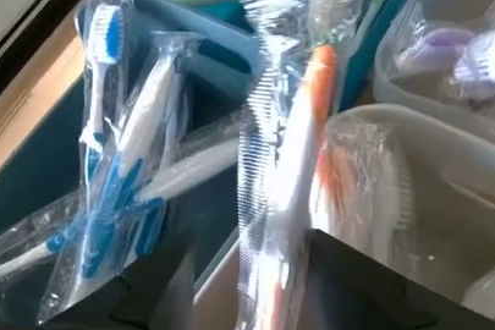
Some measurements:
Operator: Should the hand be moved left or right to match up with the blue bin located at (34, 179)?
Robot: left
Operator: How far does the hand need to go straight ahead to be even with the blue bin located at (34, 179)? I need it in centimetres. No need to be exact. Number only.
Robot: 11
